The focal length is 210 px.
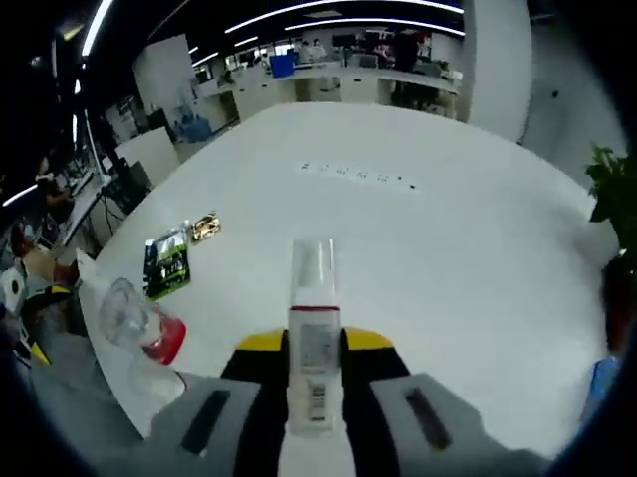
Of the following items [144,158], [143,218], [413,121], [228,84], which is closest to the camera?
[143,218]

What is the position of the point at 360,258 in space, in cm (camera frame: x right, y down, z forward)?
(5.8, 2.9, 27.2)

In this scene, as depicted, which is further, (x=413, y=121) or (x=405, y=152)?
(x=413, y=121)

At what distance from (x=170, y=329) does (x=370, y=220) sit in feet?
0.951

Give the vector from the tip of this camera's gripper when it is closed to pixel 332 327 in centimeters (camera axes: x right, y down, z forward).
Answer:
(-0.3, -1.0, -2.9)

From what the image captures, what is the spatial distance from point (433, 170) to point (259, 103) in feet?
8.544

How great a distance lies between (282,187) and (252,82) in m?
2.702

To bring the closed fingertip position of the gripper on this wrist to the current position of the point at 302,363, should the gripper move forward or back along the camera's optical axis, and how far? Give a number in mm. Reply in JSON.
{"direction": "back", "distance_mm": 35}

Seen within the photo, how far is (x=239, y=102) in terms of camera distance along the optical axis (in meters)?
2.286

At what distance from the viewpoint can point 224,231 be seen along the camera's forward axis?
1.113 feet

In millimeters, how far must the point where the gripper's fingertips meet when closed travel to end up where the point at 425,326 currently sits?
142

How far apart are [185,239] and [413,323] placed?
39.0 centimetres

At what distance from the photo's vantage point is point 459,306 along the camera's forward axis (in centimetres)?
20.5

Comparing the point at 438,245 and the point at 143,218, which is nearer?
the point at 438,245

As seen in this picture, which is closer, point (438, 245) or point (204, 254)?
point (438, 245)

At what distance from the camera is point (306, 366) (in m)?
0.093

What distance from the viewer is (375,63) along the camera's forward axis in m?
2.284

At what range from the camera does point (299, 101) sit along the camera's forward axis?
8.007ft

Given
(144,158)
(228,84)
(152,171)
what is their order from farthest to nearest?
(228,84)
(152,171)
(144,158)

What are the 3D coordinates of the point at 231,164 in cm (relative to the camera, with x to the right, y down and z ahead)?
(-22.9, -19.6, 50.4)

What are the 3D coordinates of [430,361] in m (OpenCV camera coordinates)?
(0.123, 0.135, 0.173)

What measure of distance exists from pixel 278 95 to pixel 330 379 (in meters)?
2.709

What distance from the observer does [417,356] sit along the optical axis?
0.180m

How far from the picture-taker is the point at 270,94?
2.078 meters

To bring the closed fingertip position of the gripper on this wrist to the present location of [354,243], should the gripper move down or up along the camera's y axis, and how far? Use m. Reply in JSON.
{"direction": "up", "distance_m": 0.046}

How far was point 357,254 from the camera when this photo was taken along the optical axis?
0.907 feet

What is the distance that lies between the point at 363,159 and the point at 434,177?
160 millimetres
